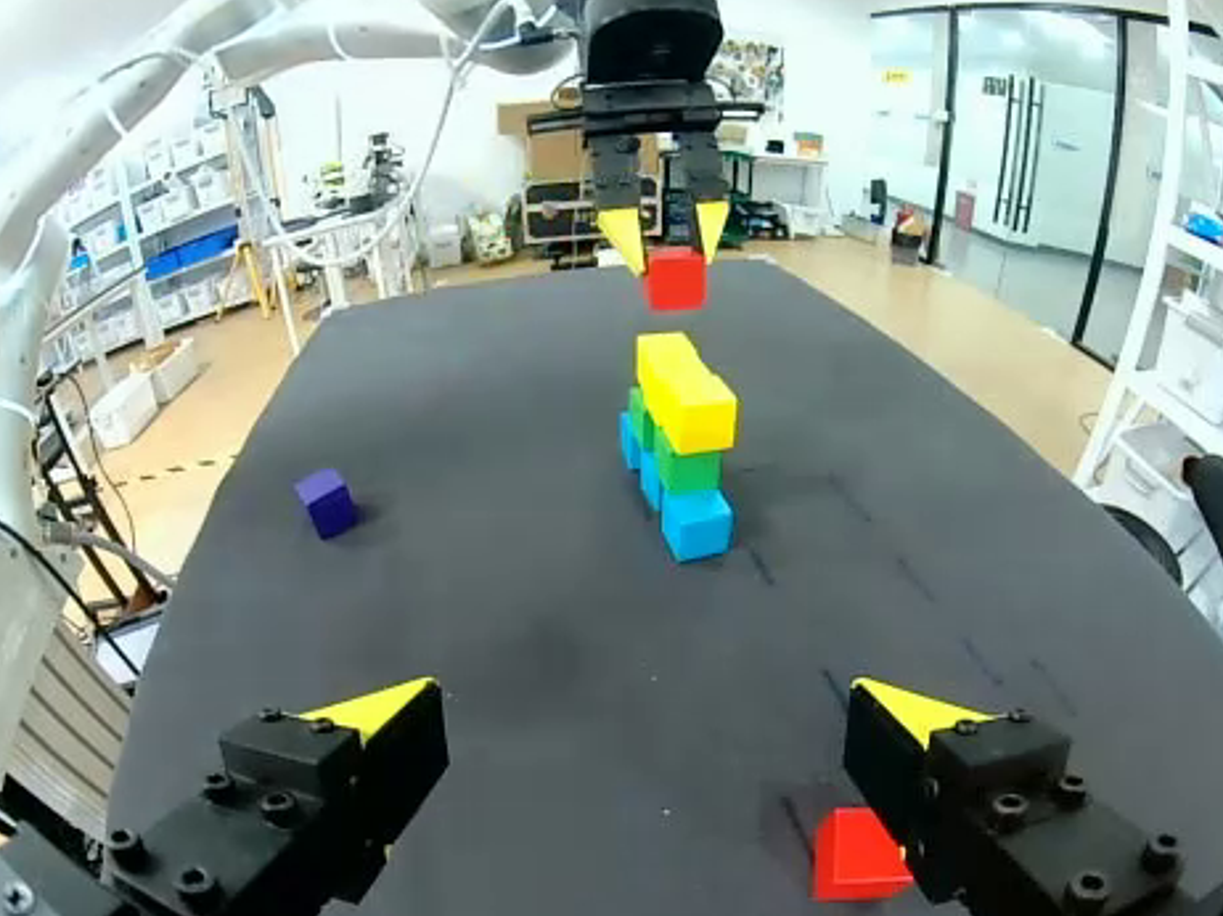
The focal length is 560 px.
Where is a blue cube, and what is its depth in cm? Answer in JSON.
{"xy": [692, 517], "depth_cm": 29.6}
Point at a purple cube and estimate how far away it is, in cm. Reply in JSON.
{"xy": [321, 491], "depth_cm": 30.4}
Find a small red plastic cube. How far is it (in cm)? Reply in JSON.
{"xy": [676, 279], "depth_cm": 28.2}
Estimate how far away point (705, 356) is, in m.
0.528
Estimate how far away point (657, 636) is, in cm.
26.7
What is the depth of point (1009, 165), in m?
2.935
